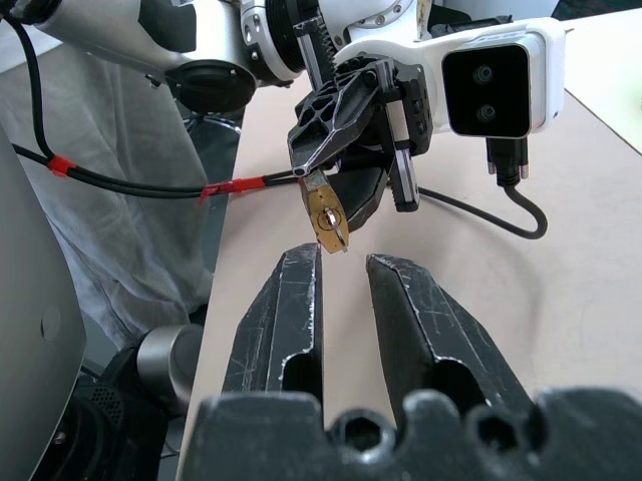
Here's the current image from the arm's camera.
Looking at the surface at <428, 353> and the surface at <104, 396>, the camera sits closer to the surface at <428, 353>.
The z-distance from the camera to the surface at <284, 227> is 0.342 metres.
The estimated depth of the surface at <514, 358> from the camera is 0.232 metres.
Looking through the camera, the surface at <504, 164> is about 0.198 metres away.
